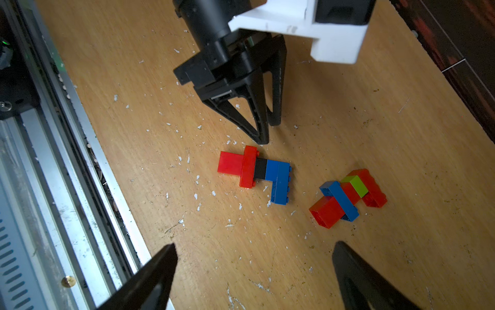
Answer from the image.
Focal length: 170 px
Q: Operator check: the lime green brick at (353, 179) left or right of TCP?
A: right
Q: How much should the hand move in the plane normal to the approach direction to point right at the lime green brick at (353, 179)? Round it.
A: 17 cm to the right and 8 cm down
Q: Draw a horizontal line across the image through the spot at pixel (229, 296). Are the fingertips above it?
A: yes
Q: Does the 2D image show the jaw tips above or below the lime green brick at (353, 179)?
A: below
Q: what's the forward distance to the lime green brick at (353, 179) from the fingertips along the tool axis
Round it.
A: 18 cm
